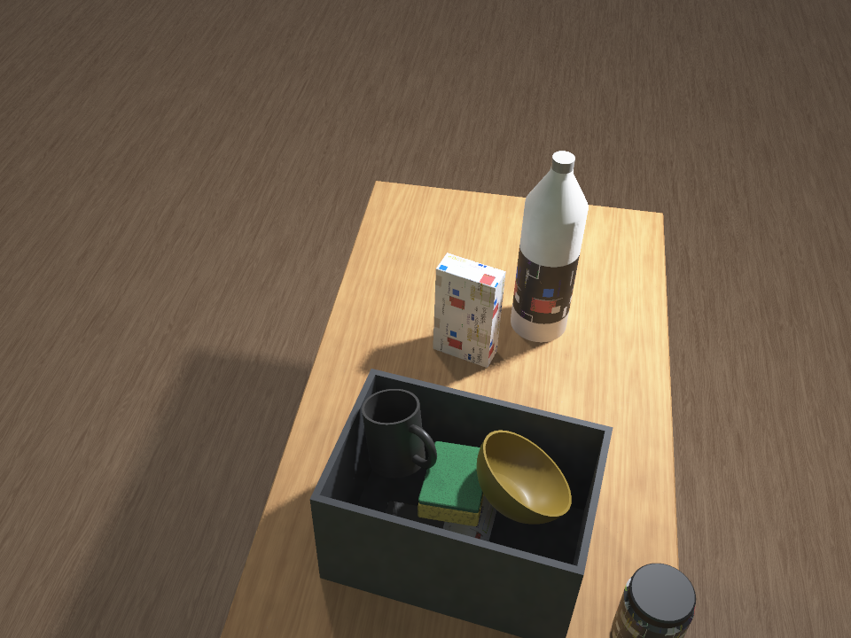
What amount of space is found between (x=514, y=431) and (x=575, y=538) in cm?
16.6

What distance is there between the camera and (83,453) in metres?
2.148

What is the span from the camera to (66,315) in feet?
8.131

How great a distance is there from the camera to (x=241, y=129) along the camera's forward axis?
10.318 ft

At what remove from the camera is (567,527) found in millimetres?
1142

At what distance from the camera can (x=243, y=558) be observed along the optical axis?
1.957 meters

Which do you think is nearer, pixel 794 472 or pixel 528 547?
pixel 528 547

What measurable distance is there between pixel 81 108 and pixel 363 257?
215.7 cm

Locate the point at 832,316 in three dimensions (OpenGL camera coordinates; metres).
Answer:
(1.155, 0.006, -2.532)

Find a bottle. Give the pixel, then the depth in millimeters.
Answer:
(549, 252), 1250 millimeters

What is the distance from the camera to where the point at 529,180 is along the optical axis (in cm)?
296.6

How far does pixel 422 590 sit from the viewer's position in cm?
103.3

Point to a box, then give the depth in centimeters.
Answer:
(467, 309), 127.3 centimeters

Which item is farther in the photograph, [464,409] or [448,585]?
[464,409]

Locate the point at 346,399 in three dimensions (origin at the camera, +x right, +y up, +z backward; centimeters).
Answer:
(-11.5, -11.6, -128.9)

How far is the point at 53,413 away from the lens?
7.324ft

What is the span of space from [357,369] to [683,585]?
567mm

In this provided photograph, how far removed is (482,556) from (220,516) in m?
1.226

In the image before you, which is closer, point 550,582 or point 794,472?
point 550,582
